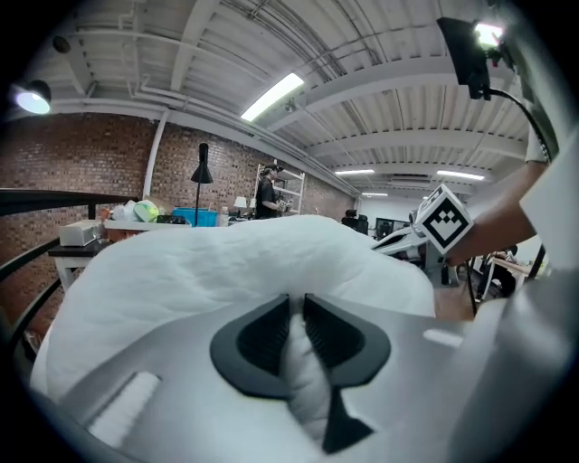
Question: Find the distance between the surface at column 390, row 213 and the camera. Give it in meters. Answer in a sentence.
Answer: It's 5.27 metres away.

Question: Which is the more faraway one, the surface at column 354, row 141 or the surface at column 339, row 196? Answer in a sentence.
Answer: The surface at column 339, row 196 sits farther back.

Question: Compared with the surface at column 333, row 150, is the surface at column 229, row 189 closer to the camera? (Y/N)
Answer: Y.

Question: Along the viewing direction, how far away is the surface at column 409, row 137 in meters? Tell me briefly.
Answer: Somewhere near 1.95 metres.

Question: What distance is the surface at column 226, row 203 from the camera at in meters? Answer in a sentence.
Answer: It's roughly 2.67 metres from the lens.

